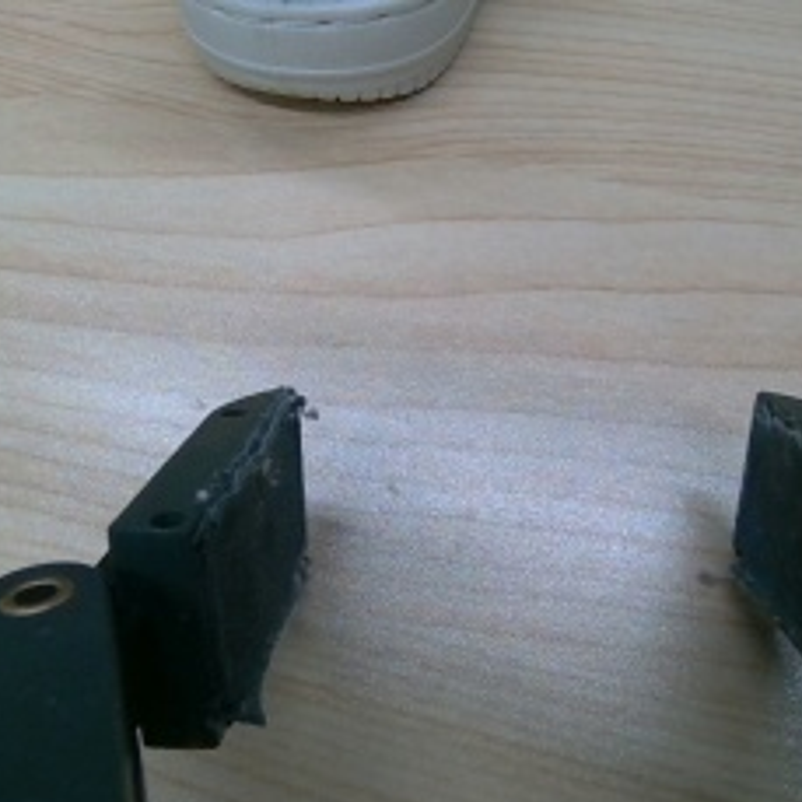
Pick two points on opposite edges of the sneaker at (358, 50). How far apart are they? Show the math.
Physical size ~ 4.9 cm
Edge pixels: (201, 50), (457, 50)
Size in the image = 457 - 201 = 256 px
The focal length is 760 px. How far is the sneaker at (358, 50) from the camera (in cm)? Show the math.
Depth = focal length * physical size / size in the image = 760 * 4.9 / 256 = 14.5 cm
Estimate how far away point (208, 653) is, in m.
0.064
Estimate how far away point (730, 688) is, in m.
0.098
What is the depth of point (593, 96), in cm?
15.3
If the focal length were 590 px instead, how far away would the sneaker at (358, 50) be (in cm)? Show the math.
Depth = focal length * physical size / size in the image = 590 * 4.9 / 256 = 11.3 cm
